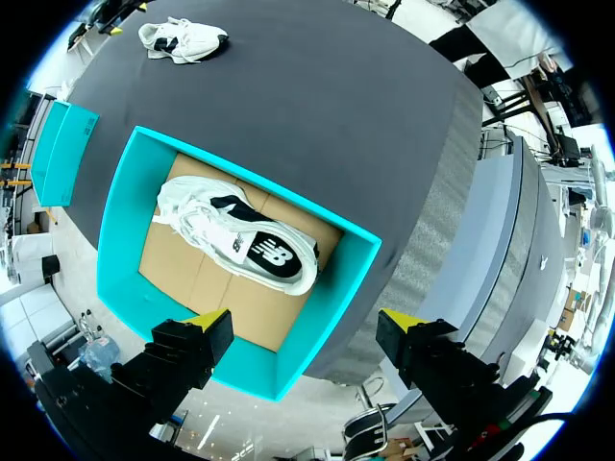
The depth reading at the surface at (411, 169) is 35.6 centimetres.
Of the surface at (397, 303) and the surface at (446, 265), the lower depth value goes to the surface at (397, 303).
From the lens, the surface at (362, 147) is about 34.4 centimetres away.
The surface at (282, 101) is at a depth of 32.3 centimetres.
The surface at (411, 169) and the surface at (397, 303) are 28.2 centimetres apart.
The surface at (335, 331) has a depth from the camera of 38.3 centimetres.
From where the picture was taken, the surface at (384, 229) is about 36.5 centimetres away.
